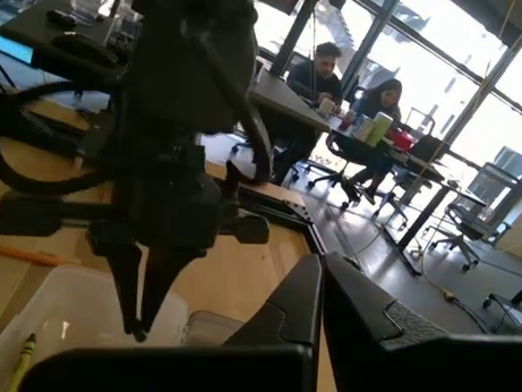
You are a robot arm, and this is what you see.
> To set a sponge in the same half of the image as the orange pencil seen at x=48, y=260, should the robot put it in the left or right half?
Left.
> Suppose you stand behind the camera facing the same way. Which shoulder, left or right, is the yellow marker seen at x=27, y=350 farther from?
Right.
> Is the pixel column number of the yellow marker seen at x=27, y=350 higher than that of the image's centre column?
No.
